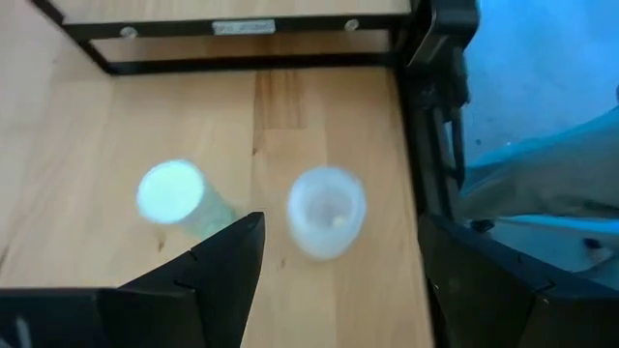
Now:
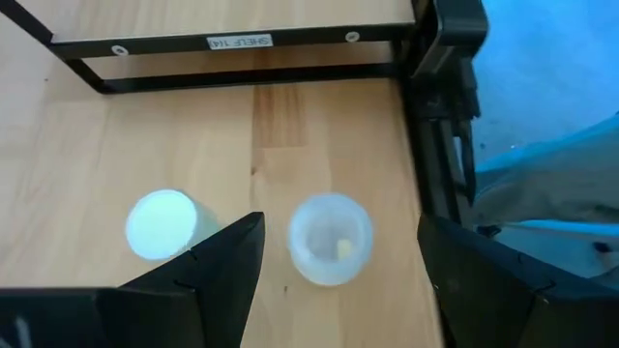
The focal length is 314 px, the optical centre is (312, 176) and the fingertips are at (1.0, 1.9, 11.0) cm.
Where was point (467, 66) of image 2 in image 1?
[459, 55]
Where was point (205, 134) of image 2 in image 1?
[208, 117]
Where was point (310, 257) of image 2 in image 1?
[308, 230]
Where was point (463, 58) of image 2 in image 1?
[455, 47]
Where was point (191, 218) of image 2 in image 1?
[197, 187]
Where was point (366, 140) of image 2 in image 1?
[362, 126]
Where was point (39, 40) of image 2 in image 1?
[53, 20]
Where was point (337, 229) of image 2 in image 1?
[333, 202]
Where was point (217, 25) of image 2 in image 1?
[223, 11]
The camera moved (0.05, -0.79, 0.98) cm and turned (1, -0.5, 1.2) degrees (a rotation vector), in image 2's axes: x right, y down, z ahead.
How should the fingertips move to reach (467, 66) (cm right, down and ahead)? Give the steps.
Match in image 1: (459, 55)
Lens distortion: small
With the camera's turn undone = (459, 55) rotated by (-1, 0.5, -1.2) degrees = (459, 58)
Disparity in x = 459 − 467 = -8 px, too small to triangulate
Depth ≈ 16.0 cm
Right of the camera = (x − centre x) × depth / focal length = (467 − 312) × 16.0 / 314 = 7.9 cm
Down from the camera = (y − centre y) × depth / focal length = (66 − 176) × 16.0 / 314 = -5.6 cm
Offset = (right, down, depth) − fingertips = (7.9, -5.6, 16.0) − (1.0, 1.9, 11.0) = (6.9, -7.5, 5.0) cm
Between the fingers? no
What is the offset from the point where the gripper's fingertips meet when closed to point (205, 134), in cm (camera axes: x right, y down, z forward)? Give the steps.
Match in image 1: (208, 117)
Lens distortion: small
With the camera's turn undone = (208, 117) rotated by (-1, 0.5, -1.2) degrees = (210, 125)
Disparity in y = 125 − 134 = -9 px, too small to triangulate
Depth ≈ 19.8 cm
Right of the camera = (x − centre x) × depth / focal length = (205 − 312) × 19.8 / 314 = -6.7 cm
Down from the camera = (y − centre y) × depth / focal length = (134 − 176) × 19.8 / 314 = -2.6 cm
Offset = (right, down, depth) − fingertips = (-6.7, -2.6, 19.8) − (1.0, 1.9, 11.0) = (-7.7, -4.5, 8.8) cm
Between the fingers? no
